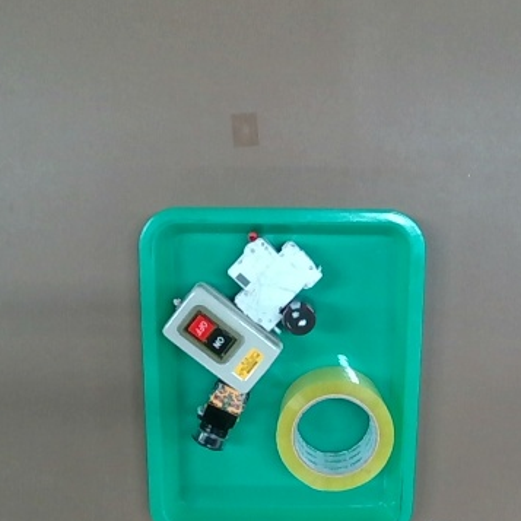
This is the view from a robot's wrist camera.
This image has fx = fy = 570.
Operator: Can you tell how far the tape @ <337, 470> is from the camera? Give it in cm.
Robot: 54.5 cm
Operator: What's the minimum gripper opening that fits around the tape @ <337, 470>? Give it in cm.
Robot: 10.8 cm
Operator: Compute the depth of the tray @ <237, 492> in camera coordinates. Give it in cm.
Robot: 59.3 cm
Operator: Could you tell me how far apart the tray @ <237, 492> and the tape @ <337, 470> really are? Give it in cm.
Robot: 11.8 cm
